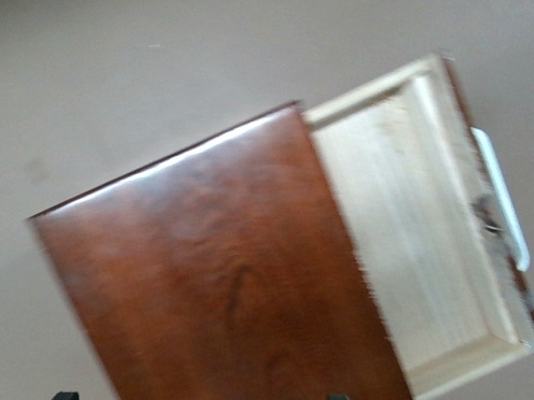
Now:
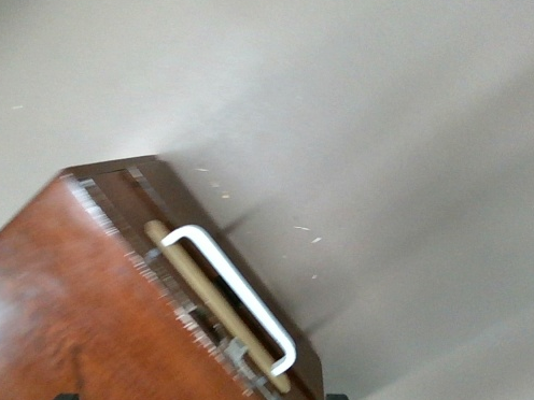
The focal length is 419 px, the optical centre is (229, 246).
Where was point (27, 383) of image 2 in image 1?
[174, 294]
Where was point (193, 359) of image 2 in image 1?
[354, 297]
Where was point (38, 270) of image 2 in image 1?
[236, 184]
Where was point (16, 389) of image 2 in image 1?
[159, 299]
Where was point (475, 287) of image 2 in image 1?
hidden
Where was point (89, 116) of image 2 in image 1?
[224, 78]
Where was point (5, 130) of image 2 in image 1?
[133, 64]
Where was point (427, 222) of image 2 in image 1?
hidden
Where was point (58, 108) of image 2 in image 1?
[196, 61]
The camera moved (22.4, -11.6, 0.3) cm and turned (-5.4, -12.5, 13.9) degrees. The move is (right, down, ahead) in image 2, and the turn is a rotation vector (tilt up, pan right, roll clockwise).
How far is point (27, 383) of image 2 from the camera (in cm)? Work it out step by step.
Match in image 1: (174, 294)
Lens distortion: small
Without the rotation = (174, 294) rotated by (5.4, 12.5, -13.9) degrees = (273, 255)
Shift in x = 273 - 27 = 246 px
Pixels from centre = 273 - 229 = 44 px
Depth = (focal length * move right - pixels from centre * move ahead) / shift = (419 * 22.4 - 44 * 0.3) / 246 = (9385.6 - 13.2) / 246 = 9372.4 / 246 = 38.1 cm
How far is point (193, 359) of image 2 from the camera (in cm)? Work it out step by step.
Match in image 1: (354, 297)
Lens distortion: small
Without the rotation = (354, 297) rotated by (5.4, 12.5, -13.9) degrees = (466, 214)
Shift in x = 466 - 193 = 273 px
Pixels from centre = 466 - 229 = 237 px
Depth = (focal length * move right - pixels from centre * move ahead) / shift = (419 * 22.4 - 237 * 0.3) / 273 = (9385.6 - 71.1) / 273 = 9314.5 / 273 = 34.1 cm
